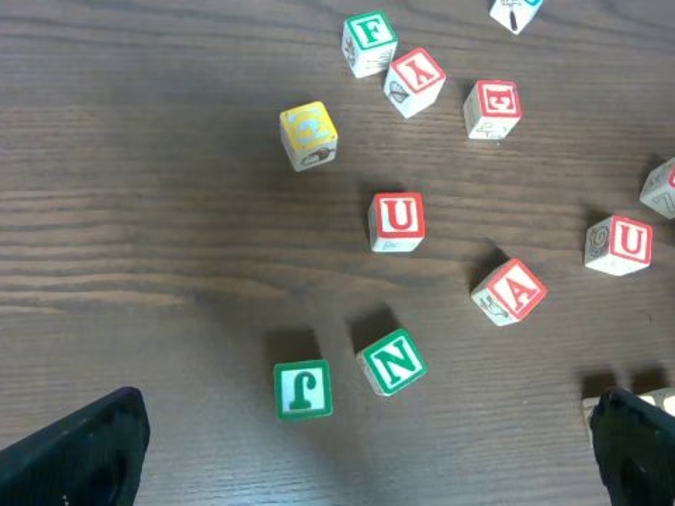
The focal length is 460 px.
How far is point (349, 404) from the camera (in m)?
0.281
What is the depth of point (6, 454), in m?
0.068
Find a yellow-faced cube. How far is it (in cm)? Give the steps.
Location: (308, 127)
Edge pixels: (299, 106), (318, 164)
Span in pixels = √((318 − 299)² + (164 − 106)²) = 61 px
True span ≈ 3.9 cm
Distance from the camera = focal length × true span ÷ span in pixels = 460 × 3.9 ÷ 61 = 29.4 cm
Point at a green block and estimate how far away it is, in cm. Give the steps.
Location: (301, 377)
Edge pixels: (275, 392), (330, 387)
Span in pixels = √((330 − 275)² + (392 − 387)²) = 55 px
True span ≈ 3.0 cm
Distance from the camera = focal length × true span ÷ span in pixels = 460 × 3.0 ÷ 55 = 25.1 cm
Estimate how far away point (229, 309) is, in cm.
28.7
